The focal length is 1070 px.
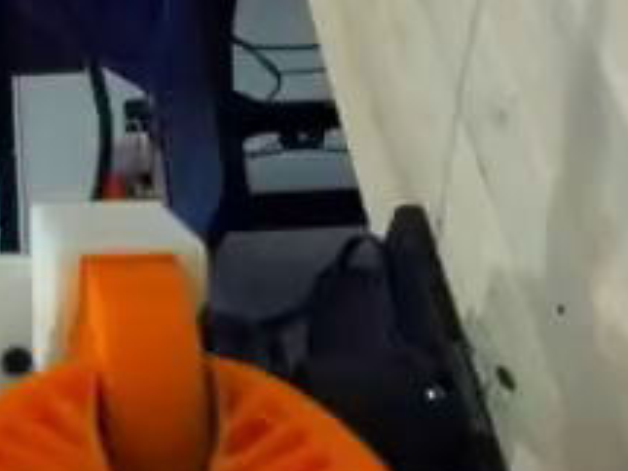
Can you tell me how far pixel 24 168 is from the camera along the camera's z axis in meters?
2.624

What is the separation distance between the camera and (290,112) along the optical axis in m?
1.127

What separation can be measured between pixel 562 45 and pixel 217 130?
589 millimetres

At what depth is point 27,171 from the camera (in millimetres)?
2625

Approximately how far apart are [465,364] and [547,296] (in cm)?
7.2

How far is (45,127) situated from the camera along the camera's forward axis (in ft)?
8.902

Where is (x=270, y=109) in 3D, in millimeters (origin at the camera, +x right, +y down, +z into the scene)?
(-48, -129, 1119)

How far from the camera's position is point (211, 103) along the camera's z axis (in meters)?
0.965

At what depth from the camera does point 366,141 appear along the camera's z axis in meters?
0.589

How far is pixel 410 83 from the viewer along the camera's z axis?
52.1 centimetres

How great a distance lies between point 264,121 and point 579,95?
759mm

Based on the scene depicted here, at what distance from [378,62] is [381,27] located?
18mm

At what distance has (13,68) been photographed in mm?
2173

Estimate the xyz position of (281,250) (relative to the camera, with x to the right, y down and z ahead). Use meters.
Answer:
(-0.083, 0.036, 2.624)

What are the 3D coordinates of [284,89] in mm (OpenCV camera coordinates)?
(-75, -337, 2531)

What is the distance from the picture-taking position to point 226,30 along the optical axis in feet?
3.387
